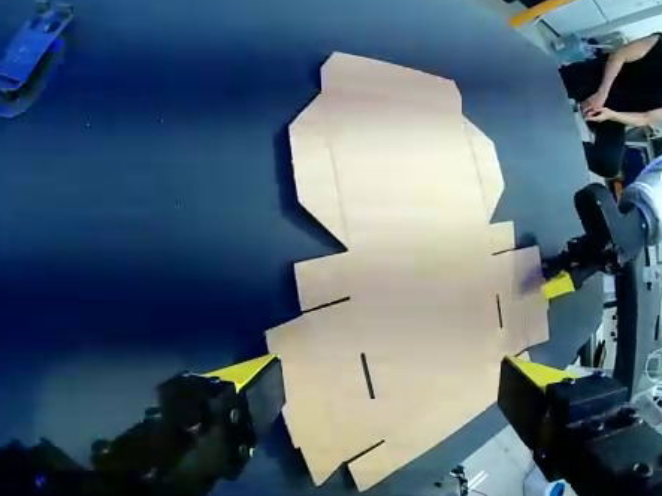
further back: the spot at [419, 64] or the spot at [583, 392]: The spot at [419, 64].
depth at the spot at [517, 6]: 219.0 cm.
d_depth(the spot at [510, 6], the spot at [229, 160]): 187.6 cm.
the spot at [607, 21] depth from viewpoint: 200.4 cm.
the spot at [583, 392] to the spot at [419, 64] dist: 35.9 cm.
camera range to the spot at [434, 76]: 31.7 cm.
distance between the spot at [517, 6] and the spot at [434, 76]: 351.9 cm.
